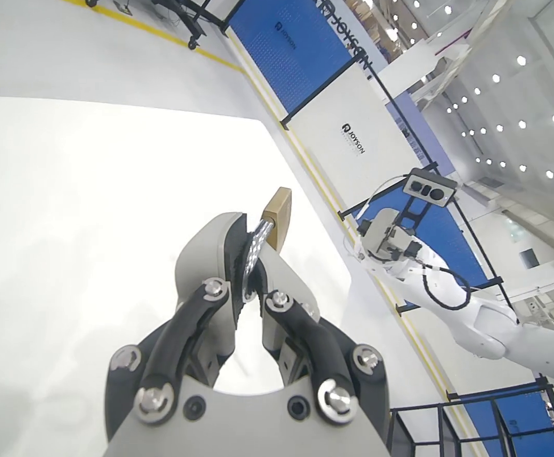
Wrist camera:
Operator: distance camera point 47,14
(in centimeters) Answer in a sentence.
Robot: The camera is separated from point 47,14 by 110.1 centimeters.
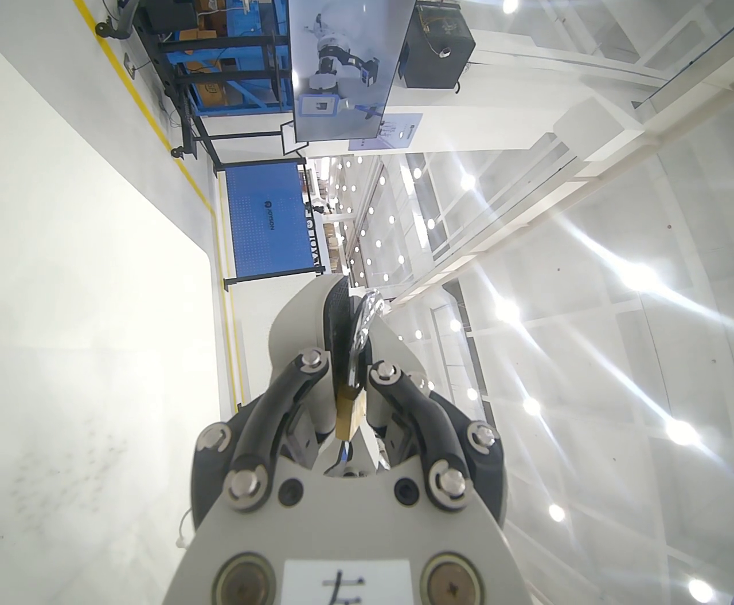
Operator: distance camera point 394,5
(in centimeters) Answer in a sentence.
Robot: The camera is separated from point 394,5 by 159.5 centimeters.
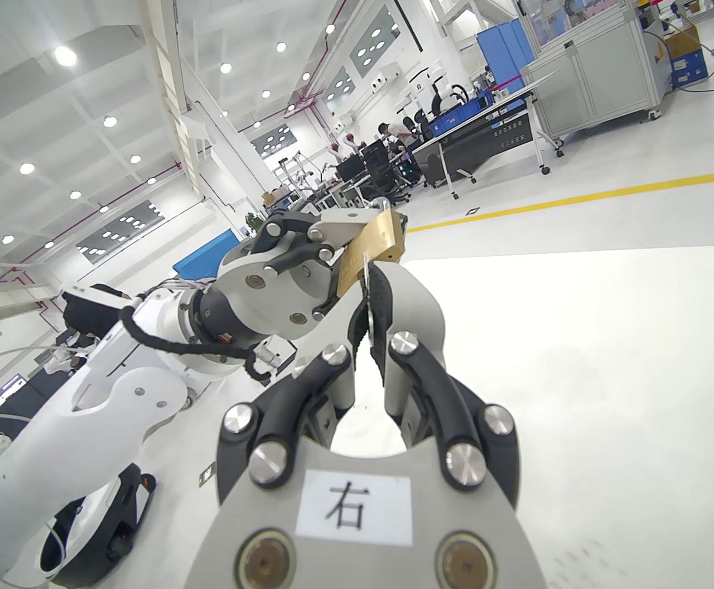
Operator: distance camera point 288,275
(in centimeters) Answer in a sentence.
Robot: The camera is separated from point 288,275 by 19.2 centimeters.
